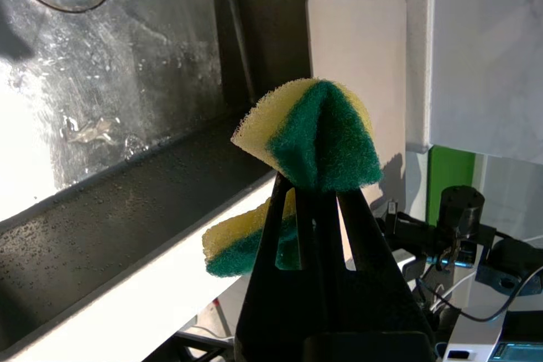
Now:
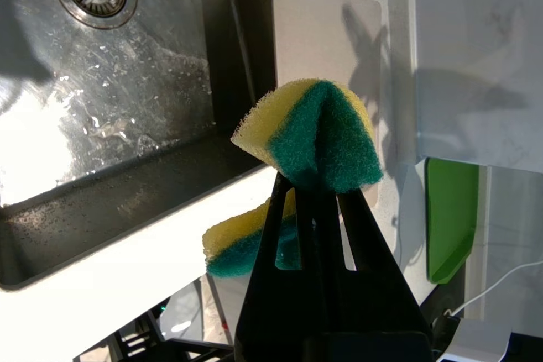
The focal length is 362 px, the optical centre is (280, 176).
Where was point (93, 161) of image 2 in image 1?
[75, 170]
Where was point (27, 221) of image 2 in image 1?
[5, 252]
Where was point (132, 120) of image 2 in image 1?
[117, 119]
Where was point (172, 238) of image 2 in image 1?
[179, 268]
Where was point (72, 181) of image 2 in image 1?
[53, 196]
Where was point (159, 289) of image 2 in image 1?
[167, 325]
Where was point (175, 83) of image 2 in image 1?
[163, 73]
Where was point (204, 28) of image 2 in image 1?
[193, 6]
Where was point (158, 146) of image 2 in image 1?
[148, 146]
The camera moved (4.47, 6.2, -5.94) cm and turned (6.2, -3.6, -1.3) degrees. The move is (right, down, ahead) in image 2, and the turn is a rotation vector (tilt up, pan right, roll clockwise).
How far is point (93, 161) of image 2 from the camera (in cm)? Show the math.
Same point in image 1: (75, 170)
Lens distortion: small
Without the rotation = (75, 170) rotated by (-6.2, 3.6, 1.3) degrees = (103, 205)
Shift in y = 205 - 161 = 44 px
Pixels from centre = 205 - 176 = 29 px
Depth = (focal length · move down - pixels from centre · move ahead) / shift = (362 · 6.2 - 29 · (-5.94)) / 44 = (2244.4 - (-172.26)) / 44 = 2416.66 / 44 = 54.9 cm
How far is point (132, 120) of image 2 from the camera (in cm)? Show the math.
Same point in image 1: (117, 119)
Lens distortion: small
Without the rotation = (117, 119) rotated by (-6.2, 3.6, 1.3) degrees = (146, 156)
Shift in y = 156 - 120 = 36 px
Pixels from centre = 156 - 176 = -20 px
Depth = (focal length · move down - pixels from centre · move ahead) / shift = (362 · 6.2 - (-20) · (-5.94)) / 36 = (2244.4 - 118.8) / 36 = 2125.6 / 36 = 59.0 cm
